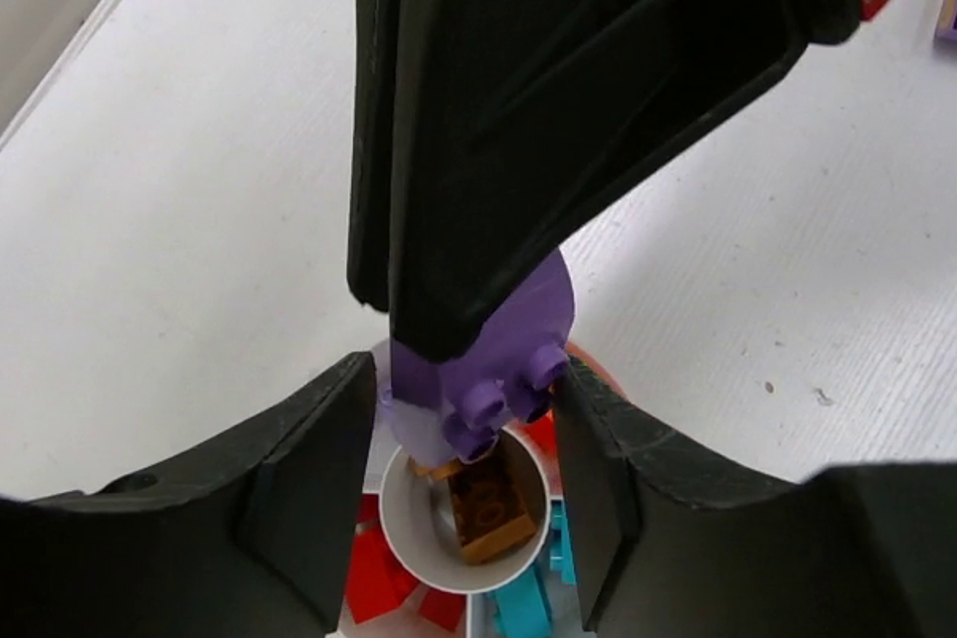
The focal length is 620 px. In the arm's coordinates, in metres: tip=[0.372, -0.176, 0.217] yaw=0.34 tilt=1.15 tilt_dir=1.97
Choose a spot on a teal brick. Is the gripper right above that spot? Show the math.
Teal brick: pixel (523, 600)
Where the gripper would land: (458, 366)
Gap right in the image ~ 0.004 m
Gap up in the image ~ -0.080 m
Image right, in the arm's axes = (cos(yaw), sin(yaw)) = (cos(0.34), sin(0.34)) = (0.943, 0.333)
Image up, in the arm's axes = (-sin(yaw), cos(yaw)) = (-0.333, 0.943)
Move = gap right * image right + gap up * image up = 0.004 * (0.943, 0.333) + (-0.080) * (-0.333, 0.943) = (0.030, -0.074) m
Target = tip + move = (0.372, -0.176) + (0.030, -0.074) = (0.402, -0.250) m
Length of the move = sqrt(0.030**2 + (-0.074)**2) = 0.080 m
Lined up (within 0.02 m)? 0.080 >= 0.02, so no
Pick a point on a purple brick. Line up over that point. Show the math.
Purple brick: pixel (479, 369)
Where the gripper would land: (458, 366)
Gap right in the image ~ 0.008 m
Gap up in the image ~ -0.005 m
Image right, in the arm's axes = (cos(yaw), sin(yaw)) = (cos(0.34), sin(0.34)) = (0.943, 0.333)
Image up, in the arm's axes = (-sin(yaw), cos(yaw)) = (-0.333, 0.943)
Move = gap right * image right + gap up * image up = 0.008 * (0.943, 0.333) + (-0.005) * (-0.333, 0.943) = (0.009, -0.002) m
Target = tip + move = (0.372, -0.176) + (0.009, -0.002) = (0.381, -0.178) m
Length of the move = sqrt(0.009**2 + (-0.002)**2) = 0.009 m
Already lined up (within 0.02 m)? 0.009 < 0.02, so yes
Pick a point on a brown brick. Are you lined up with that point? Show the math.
Brown brick: pixel (492, 509)
Where the gripper would land: (458, 366)
Gap right in the image ~ -0.007 m (as if seen from straight overhead; perspective puts the point's pixel right of the landing spot)
Gap up in the image ~ -0.041 m
Image right, in the arm's axes = (cos(yaw), sin(yaw)) = (cos(0.34), sin(0.34)) = (0.943, 0.333)
Image up, in the arm's axes = (-sin(yaw), cos(yaw)) = (-0.333, 0.943)
Move = gap right * image right + gap up * image up = -0.007 * (0.943, 0.333) + (-0.041) * (-0.333, 0.943) = (0.007, -0.041) m
Target = tip + move = (0.372, -0.176) + (0.007, -0.041) = (0.379, -0.217) m
Length of the move = sqrt(0.007**2 + (-0.041)**2) = 0.042 m
Lined up (within 0.02 m)? 0.042 >= 0.02, so no
